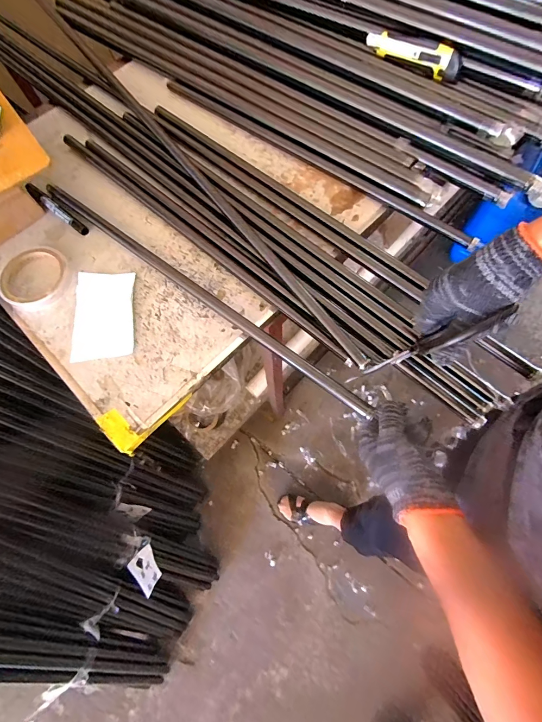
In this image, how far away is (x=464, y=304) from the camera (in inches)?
12.47

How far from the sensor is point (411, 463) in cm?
33.4

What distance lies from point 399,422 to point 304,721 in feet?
3.681

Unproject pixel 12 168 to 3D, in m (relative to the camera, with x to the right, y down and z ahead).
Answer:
(-0.308, -0.230, 0.402)

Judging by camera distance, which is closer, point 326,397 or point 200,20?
point 200,20

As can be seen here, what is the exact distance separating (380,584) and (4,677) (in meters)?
0.935

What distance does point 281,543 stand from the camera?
109.4cm

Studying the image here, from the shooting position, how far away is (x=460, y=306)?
31.9 cm

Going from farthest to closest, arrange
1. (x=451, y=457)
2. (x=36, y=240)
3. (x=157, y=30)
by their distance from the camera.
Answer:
(x=157, y=30) → (x=36, y=240) → (x=451, y=457)

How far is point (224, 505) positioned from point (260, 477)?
147 millimetres

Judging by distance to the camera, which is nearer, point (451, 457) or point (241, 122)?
point (451, 457)

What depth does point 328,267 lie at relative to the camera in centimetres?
46.9

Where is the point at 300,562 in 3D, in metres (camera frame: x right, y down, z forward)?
(0.093, 0.645, 1.077)

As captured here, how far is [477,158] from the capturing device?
49.2 centimetres

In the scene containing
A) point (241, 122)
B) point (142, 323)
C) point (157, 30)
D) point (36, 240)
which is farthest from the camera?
point (157, 30)

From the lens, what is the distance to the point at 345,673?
0.984 m

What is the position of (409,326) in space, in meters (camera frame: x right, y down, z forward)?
(0.178, -0.044, 0.434)

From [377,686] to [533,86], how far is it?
1.423 metres

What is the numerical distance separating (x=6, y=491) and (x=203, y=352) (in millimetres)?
478

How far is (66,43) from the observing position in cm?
63.5

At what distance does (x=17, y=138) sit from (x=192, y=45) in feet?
1.324

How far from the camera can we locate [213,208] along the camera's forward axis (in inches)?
19.86

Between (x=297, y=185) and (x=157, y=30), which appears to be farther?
(x=157, y=30)
